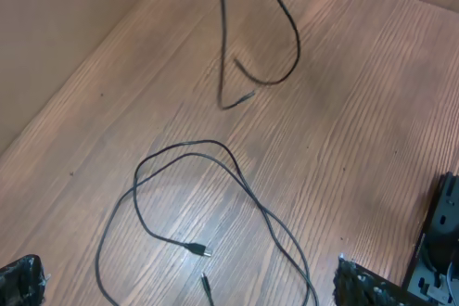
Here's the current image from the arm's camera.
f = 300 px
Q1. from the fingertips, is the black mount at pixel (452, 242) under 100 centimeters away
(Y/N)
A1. Y

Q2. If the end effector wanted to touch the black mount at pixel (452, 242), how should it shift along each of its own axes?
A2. 33.5 centimeters to the right, 18.4 centimeters down, 23.3 centimeters forward

